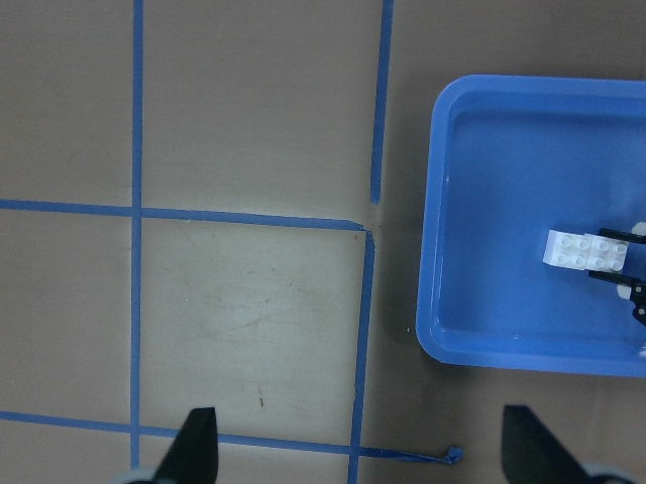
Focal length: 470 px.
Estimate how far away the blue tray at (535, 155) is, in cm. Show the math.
Real span ≈ 26.4 cm
Edge pixels: (530, 368), (543, 78)
Span in pixels = √((543 − 530)² + (368 − 78)²) = 290 px
Depth = focal length × real span / span in pixels = 470 × 26.4 / 290 = 42.8 cm
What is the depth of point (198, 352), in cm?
49.6
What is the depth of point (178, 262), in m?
0.485
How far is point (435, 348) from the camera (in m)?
0.445
